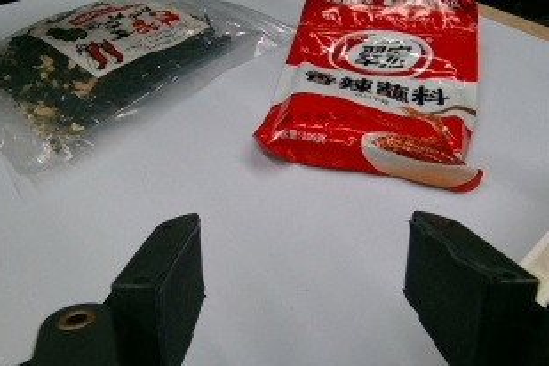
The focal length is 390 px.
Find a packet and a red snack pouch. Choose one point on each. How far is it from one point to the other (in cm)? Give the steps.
Packet: pixel (79, 71), depth ≈ 29.6 cm
Red snack pouch: pixel (372, 112), depth ≈ 27.0 cm
Difference across the image ≈ 22.2 cm
Depth difference = 29.6 - 27.0 = 2.6 cm
Straight-line distance = √(difference across the image² + depth difference²) = √(22.2² + 2.6²) = 22.4 cm
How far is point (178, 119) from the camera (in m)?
0.295
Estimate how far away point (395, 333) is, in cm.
18.6
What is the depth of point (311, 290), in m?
0.202
